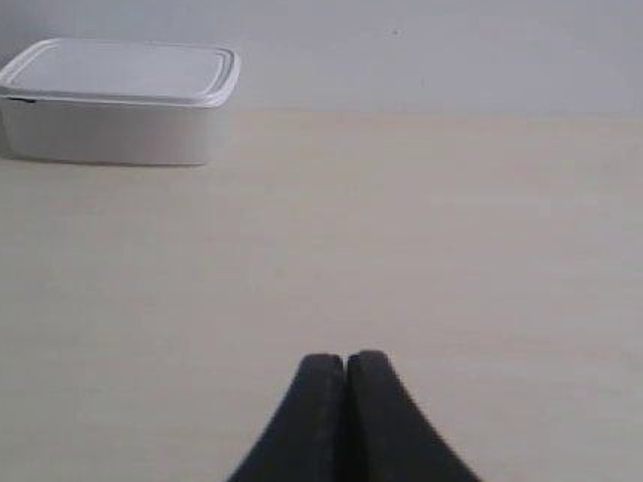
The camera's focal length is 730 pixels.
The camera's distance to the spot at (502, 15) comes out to 651 millimeters.
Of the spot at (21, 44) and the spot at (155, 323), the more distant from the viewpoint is the spot at (21, 44).
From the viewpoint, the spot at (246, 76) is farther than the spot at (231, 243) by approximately 178 millimeters.
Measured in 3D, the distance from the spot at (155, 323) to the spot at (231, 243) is 94 millimeters.
